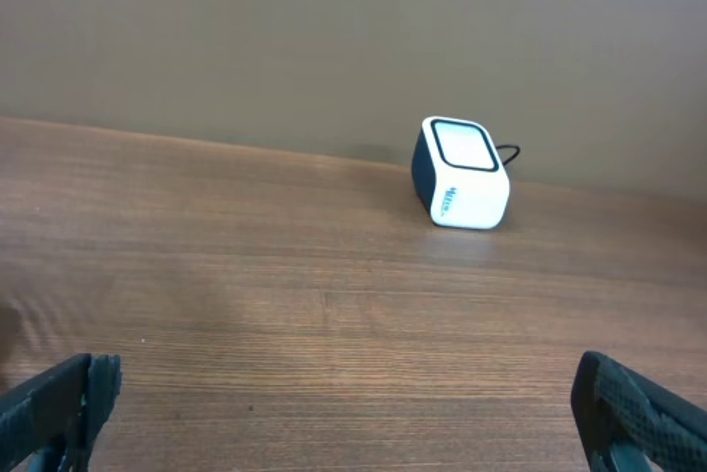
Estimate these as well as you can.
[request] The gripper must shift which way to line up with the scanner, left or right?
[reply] right
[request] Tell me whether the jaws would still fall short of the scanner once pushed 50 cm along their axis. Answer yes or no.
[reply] no
